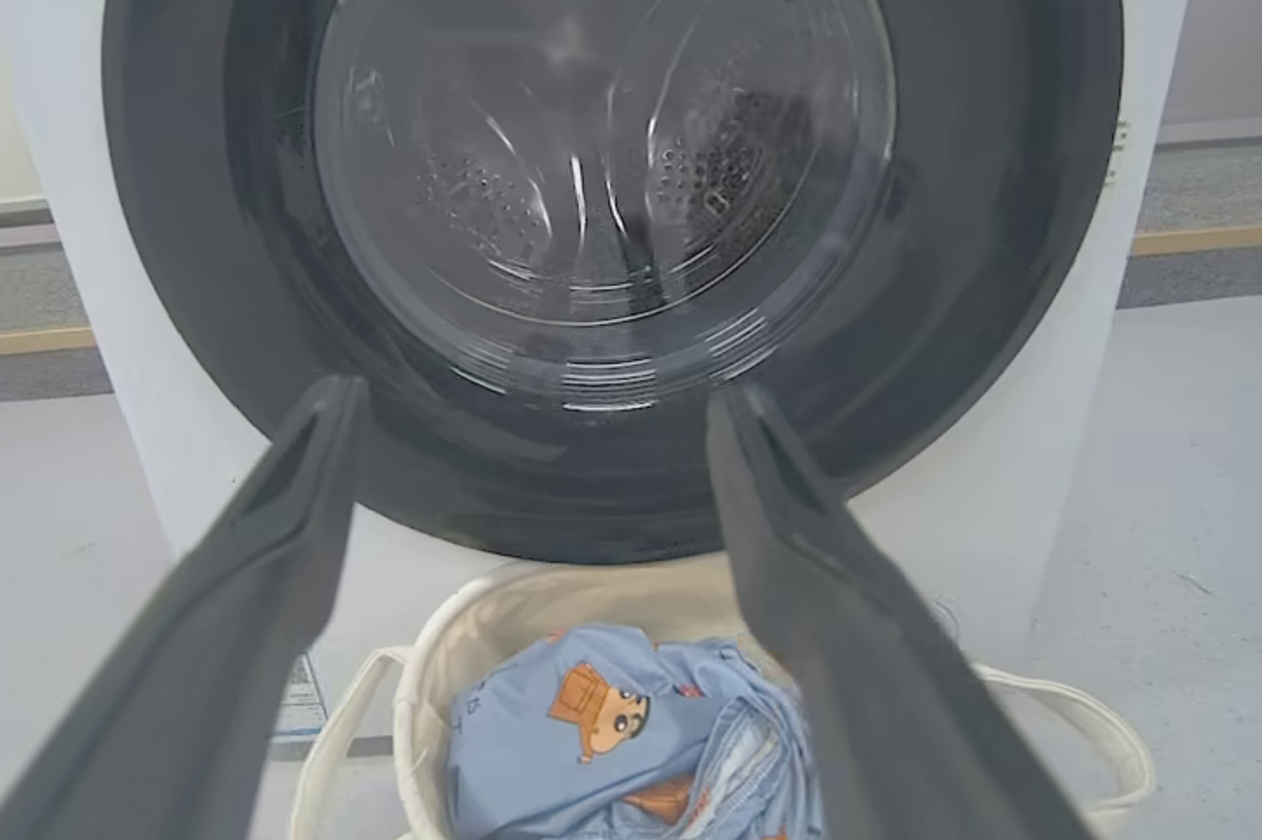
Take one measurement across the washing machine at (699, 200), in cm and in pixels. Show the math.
Actual span ≈ 59.0 cm
Edge pixels: (49, 200), (1137, 200)
Span in the image = 1137 - 49 = 1088 px
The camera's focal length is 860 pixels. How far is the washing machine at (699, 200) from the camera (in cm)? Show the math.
Depth = focal length * actual span / span in the image = 860 * 59.0 / 1088 = 46.6 cm
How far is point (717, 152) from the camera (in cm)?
47.8
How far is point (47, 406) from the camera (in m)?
1.18
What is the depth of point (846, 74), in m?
0.44
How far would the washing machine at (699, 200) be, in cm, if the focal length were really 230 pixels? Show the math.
Depth = focal length * actual span / span in the image = 230 * 59.0 / 1088 = 12.5 cm
